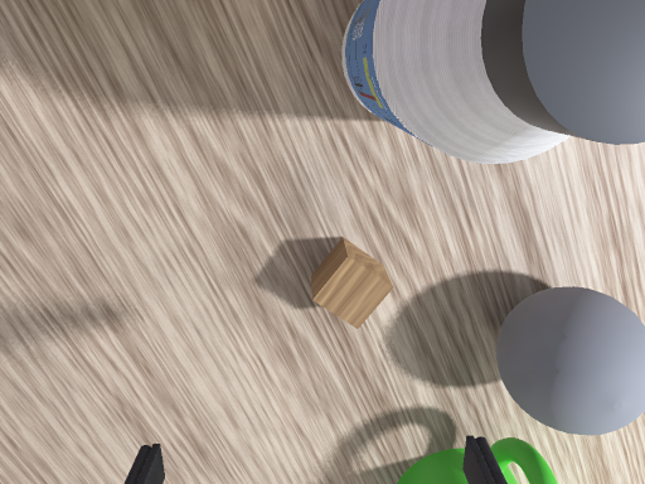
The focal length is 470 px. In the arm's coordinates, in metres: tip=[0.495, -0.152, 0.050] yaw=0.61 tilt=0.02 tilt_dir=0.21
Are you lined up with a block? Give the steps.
Block: pixel (350, 282)
Spot straight below the gripper: (307, 288)
Offset right in the image ≈ 0.016 m
Offset up in the image ≈ 0.012 m
Image right, in the arm's axes = (cos(yaw), sin(yaw)) = (cos(0.61), sin(0.61)) = (0.820, 0.573)
Image up, in the arm's axes = (-sin(yaw), cos(yaw)) = (-0.573, 0.820)
Move = offset right × image right + offset up × image up = 0.016 × (0.820, 0.573) + 0.012 × (-0.573, 0.820) = (0.006, 0.019) m
Goal = tip + move = (0.495, -0.152) + (0.006, 0.019) = (0.501, -0.133) m
Length of the move = √(0.006² + 0.019²) = 0.01992 m
Lined up (within 0.02 m)? 0.01992 < 0.02, so yes
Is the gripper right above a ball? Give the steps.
Ball: pixel (575, 361)
Spot straight below the gripper: (307, 288)
Offset right in the image ≈ 0.092 m
Offset up in the image ≈ -0.007 m
Image right, in the arm's axes = (cos(yaw), sin(yaw)) = (cos(0.61), sin(0.61)) = (0.820, 0.573)
Image up, in the arm's axes = (-sin(yaw), cos(yaw)) = (-0.573, 0.820)
Move = offset right × image right + offset up × image up = 0.092 × (0.820, 0.573) + (-0.007) × (-0.573, 0.820) = (0.079, 0.047) m
Goal = tip + move = (0.495, -0.152) + (0.079, 0.047) = (0.574, -0.105) m
Length of the move = √(0.079² + 0.047²) = 0.092 m
Lined up (within 0.02 m)? 0.092 ≥ 0.02, so no
